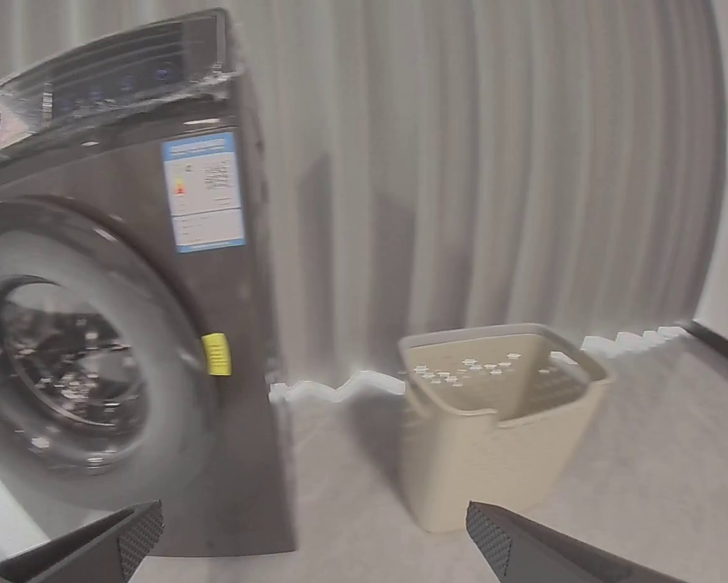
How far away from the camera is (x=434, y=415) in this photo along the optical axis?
1.598 ft

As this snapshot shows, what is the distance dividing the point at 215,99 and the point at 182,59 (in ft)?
0.165

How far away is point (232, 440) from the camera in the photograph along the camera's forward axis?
0.385m

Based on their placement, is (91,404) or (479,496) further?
(479,496)

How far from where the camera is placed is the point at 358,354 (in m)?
1.041

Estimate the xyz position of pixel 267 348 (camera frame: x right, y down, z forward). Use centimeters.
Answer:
(-11.1, 6.5, 36.3)

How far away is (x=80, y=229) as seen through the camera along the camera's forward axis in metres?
0.262

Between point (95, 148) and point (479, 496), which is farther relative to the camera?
point (479, 496)

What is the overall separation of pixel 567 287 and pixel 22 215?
1.391 meters

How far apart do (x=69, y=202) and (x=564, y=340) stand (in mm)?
862

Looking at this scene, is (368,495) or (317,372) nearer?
(368,495)

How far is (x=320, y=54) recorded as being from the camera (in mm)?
706

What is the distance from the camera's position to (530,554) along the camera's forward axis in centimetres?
6.5

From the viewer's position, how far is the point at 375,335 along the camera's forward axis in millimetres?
1031

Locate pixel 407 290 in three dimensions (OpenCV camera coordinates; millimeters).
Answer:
(130, -4, 1000)

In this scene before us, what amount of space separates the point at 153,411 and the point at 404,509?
56.9 centimetres

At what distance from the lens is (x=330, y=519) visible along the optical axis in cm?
59.7

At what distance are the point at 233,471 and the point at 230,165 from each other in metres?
0.406

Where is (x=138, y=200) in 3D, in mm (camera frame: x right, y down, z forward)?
(-213, -97, 270)

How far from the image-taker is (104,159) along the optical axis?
24.7cm

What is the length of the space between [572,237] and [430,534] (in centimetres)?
99.3

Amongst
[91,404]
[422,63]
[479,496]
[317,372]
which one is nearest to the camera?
[91,404]

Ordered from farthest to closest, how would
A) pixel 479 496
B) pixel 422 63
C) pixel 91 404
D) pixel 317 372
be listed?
pixel 317 372 → pixel 422 63 → pixel 479 496 → pixel 91 404
